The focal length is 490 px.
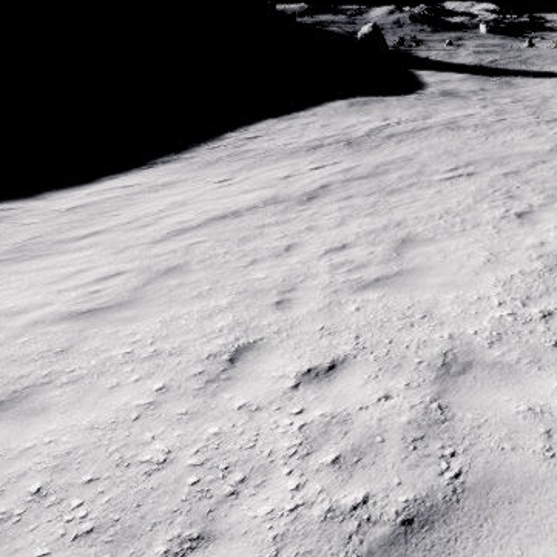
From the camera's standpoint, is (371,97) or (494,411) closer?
(494,411)

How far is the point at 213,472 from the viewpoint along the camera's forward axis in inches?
141

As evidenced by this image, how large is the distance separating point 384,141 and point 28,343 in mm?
16411

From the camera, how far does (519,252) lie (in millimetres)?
6545

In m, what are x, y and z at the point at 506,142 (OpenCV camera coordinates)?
(7.59, -4.52, 15.28)

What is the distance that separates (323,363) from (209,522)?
75.5 inches

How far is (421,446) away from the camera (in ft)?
10.9

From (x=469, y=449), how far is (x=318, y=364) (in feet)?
5.92

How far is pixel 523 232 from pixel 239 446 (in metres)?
5.81

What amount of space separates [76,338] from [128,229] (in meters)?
7.45

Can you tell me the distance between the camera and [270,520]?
3040 millimetres

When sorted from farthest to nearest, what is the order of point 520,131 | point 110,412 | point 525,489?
point 520,131 > point 110,412 > point 525,489

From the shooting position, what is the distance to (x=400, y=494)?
9.76ft

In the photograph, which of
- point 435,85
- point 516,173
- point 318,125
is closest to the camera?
point 516,173

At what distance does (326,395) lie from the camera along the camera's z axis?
4.19 meters

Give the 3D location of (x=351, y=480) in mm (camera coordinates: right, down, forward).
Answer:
(485, 1293, 3181)

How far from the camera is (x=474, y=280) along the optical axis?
592 cm

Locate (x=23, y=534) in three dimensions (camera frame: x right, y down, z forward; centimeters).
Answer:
(-153, 157, 338)

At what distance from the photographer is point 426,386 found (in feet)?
13.0

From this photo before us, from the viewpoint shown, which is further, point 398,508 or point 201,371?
point 201,371

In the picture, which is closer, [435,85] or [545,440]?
[545,440]

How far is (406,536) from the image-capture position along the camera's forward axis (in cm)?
269

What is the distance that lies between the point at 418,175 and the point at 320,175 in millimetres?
3780
